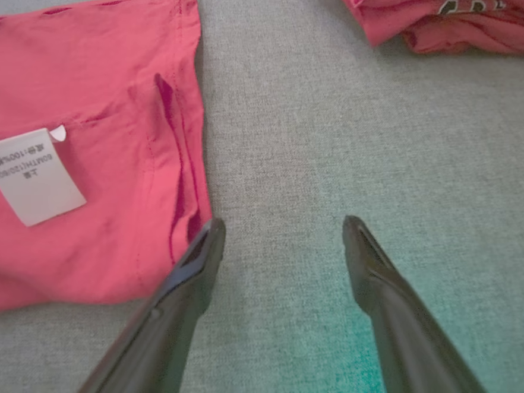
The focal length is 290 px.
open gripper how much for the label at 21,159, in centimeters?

2.5

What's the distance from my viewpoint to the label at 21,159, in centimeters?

10.8

